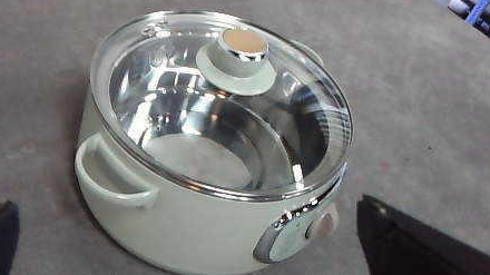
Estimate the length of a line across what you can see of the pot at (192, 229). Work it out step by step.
True size ≈ 22.9 cm
Opposite edges: (81, 122), (346, 169)
Size in the image = √((346 − 81)² + (169 − 122)²) = 269 px
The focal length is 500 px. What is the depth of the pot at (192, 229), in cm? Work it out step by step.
Depth = focal length × true size ÷ size in the image = 500 × 22.9 ÷ 269 = 42.6 cm
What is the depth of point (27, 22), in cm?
68.8
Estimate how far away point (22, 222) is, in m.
0.472
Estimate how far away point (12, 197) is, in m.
0.489
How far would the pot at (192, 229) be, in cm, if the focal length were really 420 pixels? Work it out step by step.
Depth = focal length × true size ÷ size in the image = 420 × 22.9 ÷ 269 = 35.8 cm
